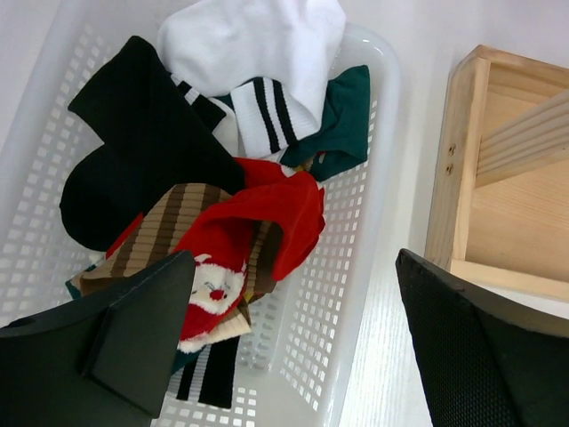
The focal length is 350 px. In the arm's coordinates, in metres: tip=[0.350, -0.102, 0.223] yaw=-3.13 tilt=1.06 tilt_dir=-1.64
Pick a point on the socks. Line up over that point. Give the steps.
Socks: at (267, 213)
Where the gripper would land: (268, 269)
Gap right in the picture ≈ -0.007 m
Gap up in the picture ≈ 0.031 m
Picture right, in the arm's axes = (cos(yaw), sin(yaw)) = (cos(-3.13), sin(-3.13)) = (-1.000, -0.012)
Picture up, in the arm's axes = (-sin(yaw), cos(yaw)) = (0.012, -1.000)
Move = gap right × picture right + gap up × picture up = -0.007 × (-1.000, -0.012) + 0.031 × (0.012, -1.000) = (0.007, -0.031) m
Goal = tip + move = (0.350, -0.102) + (0.007, -0.031) = (0.357, -0.133) m
Distance to move = √(0.007² + (-0.031)²) = 0.032 m
Lined up before the move (within 0.02 m)? 0.032 ≥ 0.02, so no
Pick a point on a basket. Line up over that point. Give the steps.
Basket: at (360, 258)
Where the gripper would land: (268, 269)
Gap right in the picture ≈ 0.064 m
Gap up in the picture ≈ 0.006 m
Picture right, in the arm's axes = (cos(yaw), sin(yaw)) = (cos(-3.13), sin(-3.13)) = (-1.000, -0.012)
Picture up, in the arm's axes = (-sin(yaw), cos(yaw)) = (0.012, -1.000)
Move = gap right × picture right + gap up × picture up = 0.064 × (-1.000, -0.012) + 0.006 × (0.012, -1.000) = (-0.064, -0.007) m
Goal = tip + move = (0.350, -0.102) + (-0.064, -0.007) = (0.286, -0.109) m
Distance to move = √((-0.064)² + (-0.007)²) = 0.064 m
Lined up before the move (within 0.02 m)? 0.064 ≥ 0.02, so no
